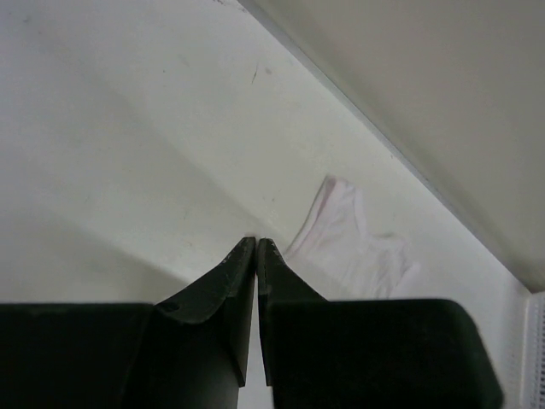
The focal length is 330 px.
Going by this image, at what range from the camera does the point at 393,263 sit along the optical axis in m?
0.433

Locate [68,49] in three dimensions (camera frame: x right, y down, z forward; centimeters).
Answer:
(-16.3, -12.4, 26.2)

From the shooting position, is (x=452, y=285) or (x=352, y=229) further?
(x=452, y=285)

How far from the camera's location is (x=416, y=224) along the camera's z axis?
0.476 meters

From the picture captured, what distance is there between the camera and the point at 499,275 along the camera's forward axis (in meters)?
0.585

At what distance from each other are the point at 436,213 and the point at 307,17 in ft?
1.097

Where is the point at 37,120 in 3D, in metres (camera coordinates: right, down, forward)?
(-0.174, -0.062, 0.241)

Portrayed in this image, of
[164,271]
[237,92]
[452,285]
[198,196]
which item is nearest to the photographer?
[164,271]

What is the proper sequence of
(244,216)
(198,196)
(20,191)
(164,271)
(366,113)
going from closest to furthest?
(20,191) < (164,271) < (198,196) < (244,216) < (366,113)

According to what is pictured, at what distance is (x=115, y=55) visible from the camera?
282mm

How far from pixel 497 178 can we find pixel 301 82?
314 mm

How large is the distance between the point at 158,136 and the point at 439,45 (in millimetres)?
303

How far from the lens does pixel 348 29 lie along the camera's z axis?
0.377 m

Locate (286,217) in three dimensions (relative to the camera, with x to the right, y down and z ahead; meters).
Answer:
(0.015, 0.014, 0.352)

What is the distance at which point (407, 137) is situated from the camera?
474 mm

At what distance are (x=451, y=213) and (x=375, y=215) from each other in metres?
0.185

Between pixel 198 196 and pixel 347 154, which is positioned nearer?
pixel 198 196

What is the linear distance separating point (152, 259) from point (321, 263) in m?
0.181

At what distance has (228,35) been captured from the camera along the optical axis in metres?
0.351

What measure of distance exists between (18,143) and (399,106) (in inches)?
16.23

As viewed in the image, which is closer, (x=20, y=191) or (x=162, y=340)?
(x=162, y=340)

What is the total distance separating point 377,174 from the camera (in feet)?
1.468

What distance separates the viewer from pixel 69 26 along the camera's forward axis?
0.869ft
